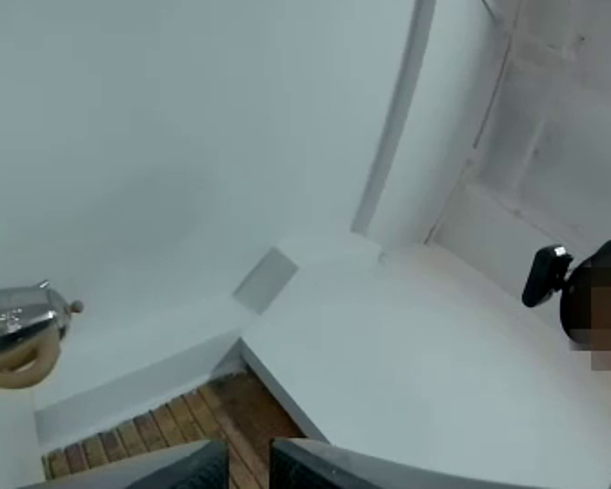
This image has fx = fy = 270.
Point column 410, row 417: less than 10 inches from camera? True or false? false
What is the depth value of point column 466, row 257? Roughly 1914 millimetres from the viewpoint.
